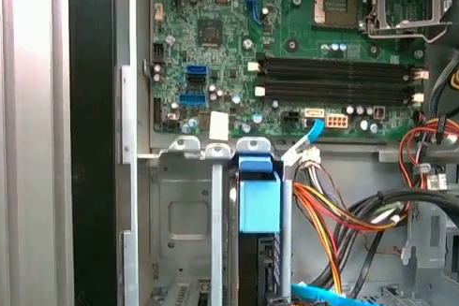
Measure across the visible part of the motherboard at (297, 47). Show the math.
Real size ≈ 24.4 cm
Opposite edges: (152, 47), (424, 47)
Size in the image = 424 - 152 = 272 px
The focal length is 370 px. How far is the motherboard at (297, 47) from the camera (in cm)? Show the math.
Distance = focal length × real size / size in the image = 370 × 24.4 / 272 = 33.2 cm
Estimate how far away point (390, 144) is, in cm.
35.8
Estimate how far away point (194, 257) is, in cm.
34.4
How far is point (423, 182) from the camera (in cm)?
32.4
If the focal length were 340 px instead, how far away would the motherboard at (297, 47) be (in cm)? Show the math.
Distance = focal length × real size / size in the image = 340 × 24.4 / 272 = 30.5 cm
